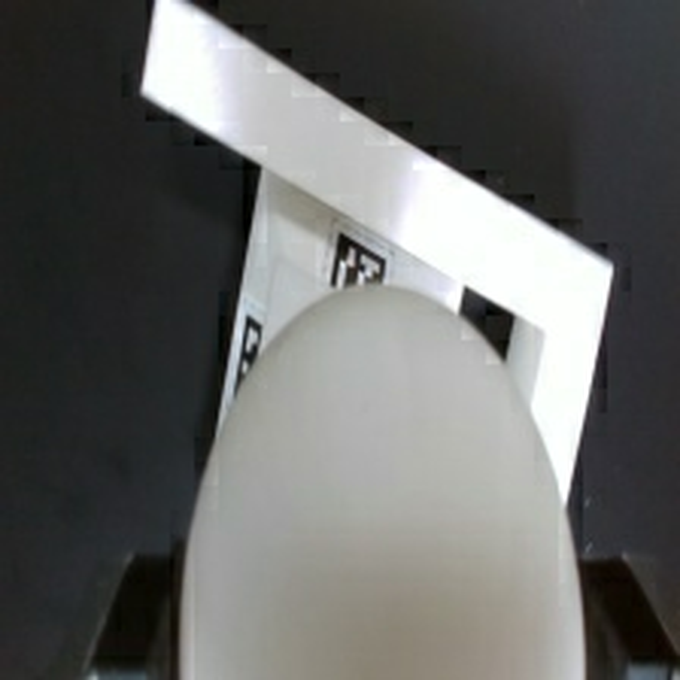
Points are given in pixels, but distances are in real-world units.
> Next, the distance between pixel 92,132 and pixel 399,113.
Roughly 12.2 cm.
> Looking at this photo, is pixel 399,113 or pixel 420,162 farther from where the picture was taken?
The more distant is pixel 399,113.
> In this picture, how far from the camera is pixel 323,502?
Somewhere near 6.6 cm.
> Please report the distance between the lens and pixel 493,119.
It's 19.6 cm away.
